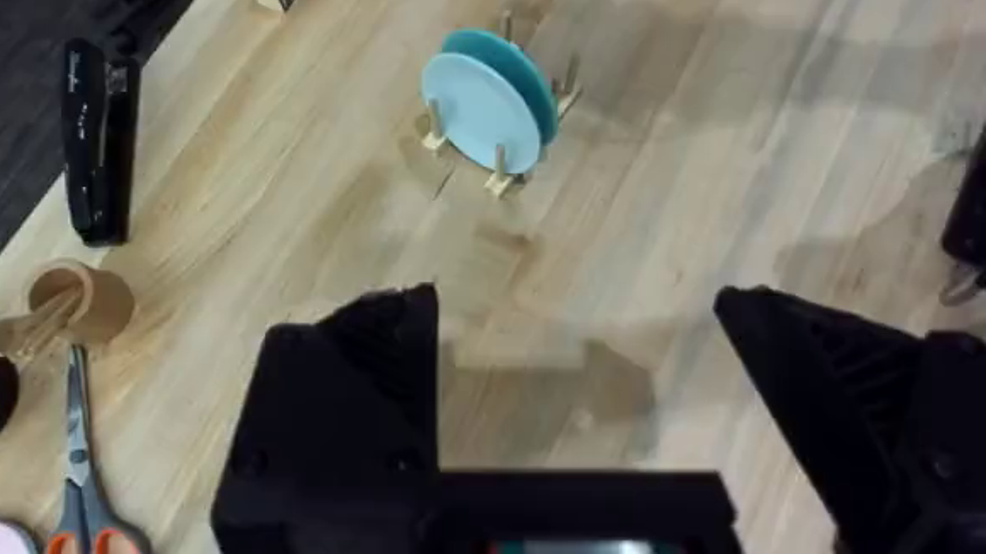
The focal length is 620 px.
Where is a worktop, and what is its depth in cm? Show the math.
Position in the image: (714, 197)
Opposite edges: (9, 248), (937, 248)
Size in pixels = 937 - 9 = 928 px
Real size ≈ 78.6 cm
Depth = focal length · real size / size in pixels = 620 · 78.6 / 928 = 52.5 cm
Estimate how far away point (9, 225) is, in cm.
150.0
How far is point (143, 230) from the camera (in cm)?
54.8
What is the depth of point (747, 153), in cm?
53.0
